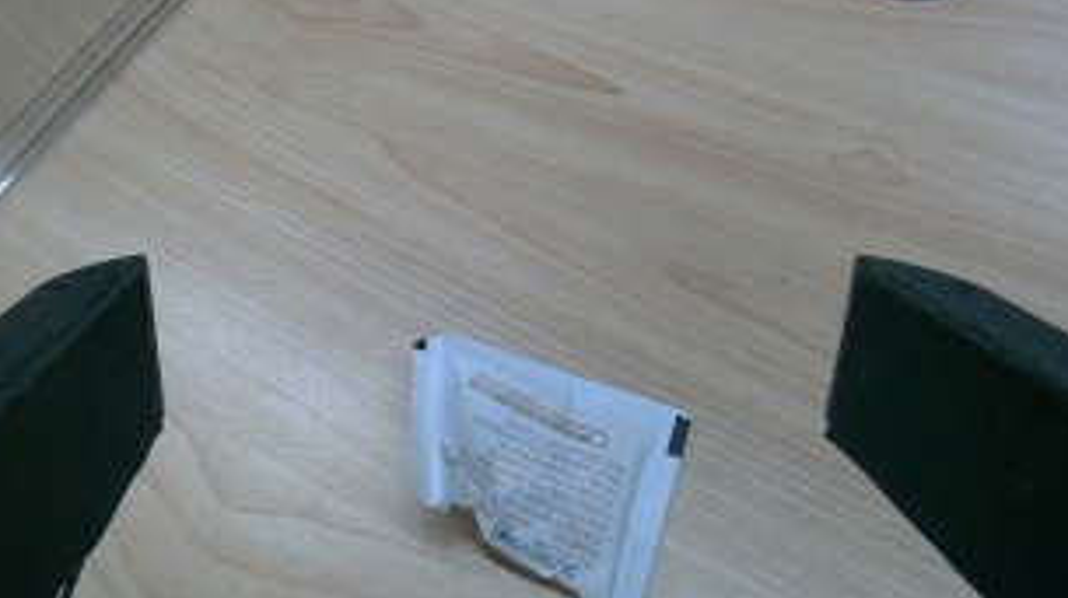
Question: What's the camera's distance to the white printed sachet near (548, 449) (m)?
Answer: Approximately 0.175 meters.

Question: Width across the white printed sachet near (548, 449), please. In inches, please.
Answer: Just about 2.3 inches.

